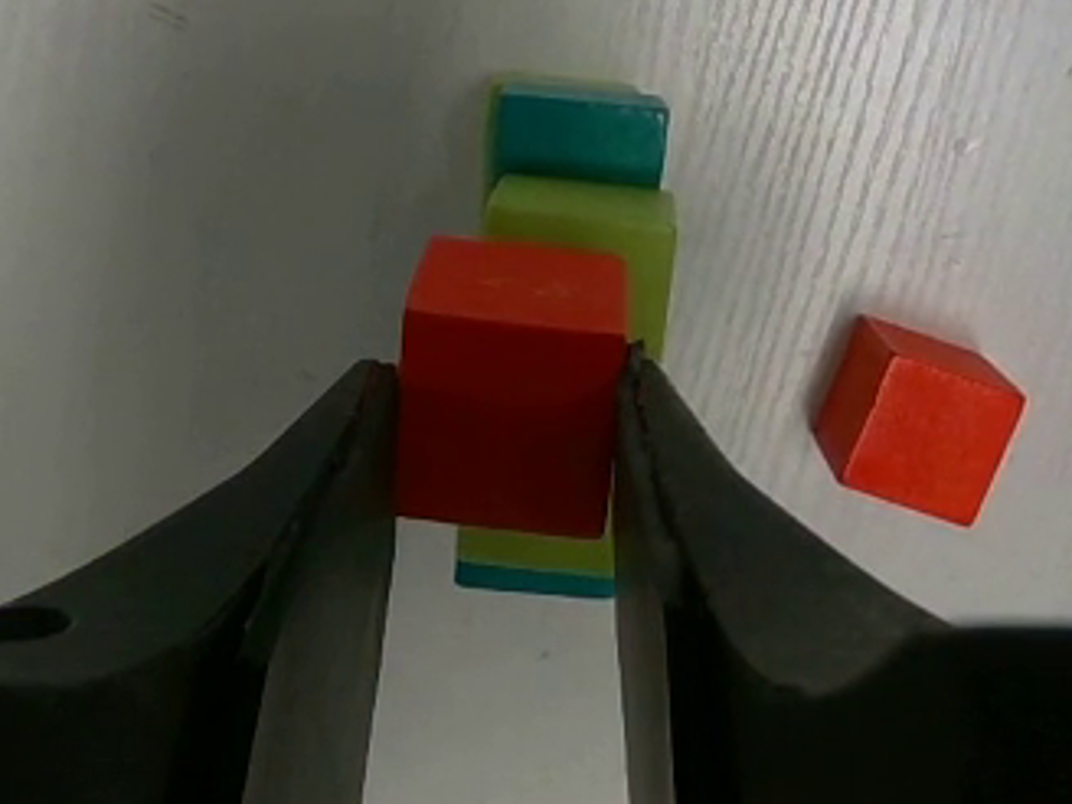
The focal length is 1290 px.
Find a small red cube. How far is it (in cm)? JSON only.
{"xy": [514, 328], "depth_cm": 13.9}
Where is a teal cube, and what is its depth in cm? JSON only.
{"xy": [550, 129], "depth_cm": 18.3}
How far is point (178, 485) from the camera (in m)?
0.245
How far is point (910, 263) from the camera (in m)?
0.233
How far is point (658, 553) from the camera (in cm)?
9.3
